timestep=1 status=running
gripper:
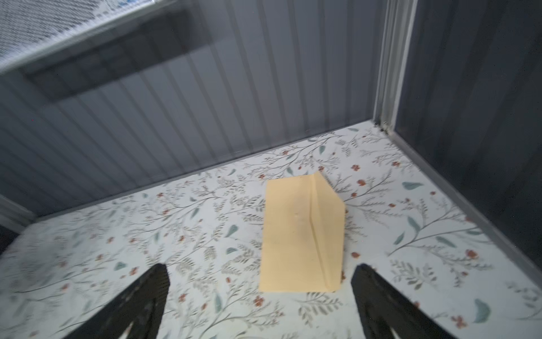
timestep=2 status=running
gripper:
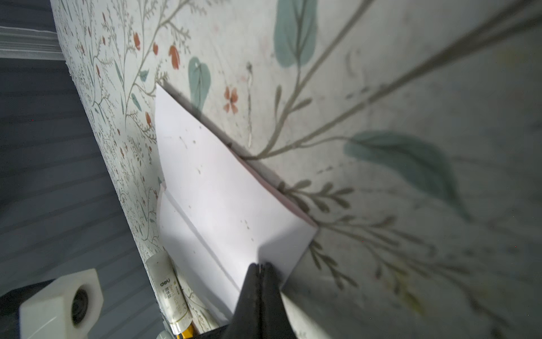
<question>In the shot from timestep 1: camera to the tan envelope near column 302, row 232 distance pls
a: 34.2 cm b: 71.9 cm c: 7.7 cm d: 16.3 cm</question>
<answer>a</answer>
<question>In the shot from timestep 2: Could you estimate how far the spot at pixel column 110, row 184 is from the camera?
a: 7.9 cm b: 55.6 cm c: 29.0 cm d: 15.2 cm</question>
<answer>b</answer>
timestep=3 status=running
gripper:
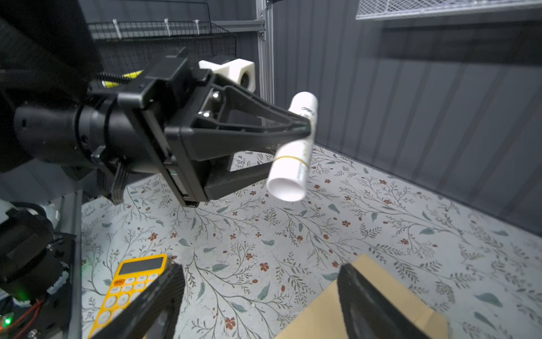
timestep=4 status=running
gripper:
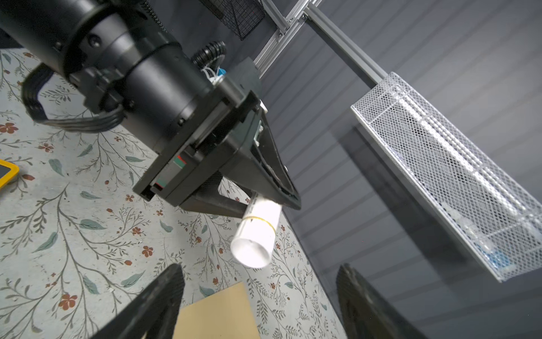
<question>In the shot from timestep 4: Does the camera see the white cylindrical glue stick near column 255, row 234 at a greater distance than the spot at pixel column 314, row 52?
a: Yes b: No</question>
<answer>b</answer>
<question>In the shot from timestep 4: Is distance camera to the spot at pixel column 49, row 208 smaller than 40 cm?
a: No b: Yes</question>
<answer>b</answer>
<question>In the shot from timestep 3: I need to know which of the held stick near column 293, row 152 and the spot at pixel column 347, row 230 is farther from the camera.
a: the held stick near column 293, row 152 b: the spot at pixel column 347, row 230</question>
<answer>b</answer>
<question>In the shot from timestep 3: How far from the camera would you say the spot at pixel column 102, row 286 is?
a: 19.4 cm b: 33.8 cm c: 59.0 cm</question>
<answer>b</answer>
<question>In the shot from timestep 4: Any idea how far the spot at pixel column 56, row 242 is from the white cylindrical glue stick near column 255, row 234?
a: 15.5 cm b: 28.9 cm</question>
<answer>b</answer>
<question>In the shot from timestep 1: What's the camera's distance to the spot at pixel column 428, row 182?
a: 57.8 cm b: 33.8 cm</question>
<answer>b</answer>
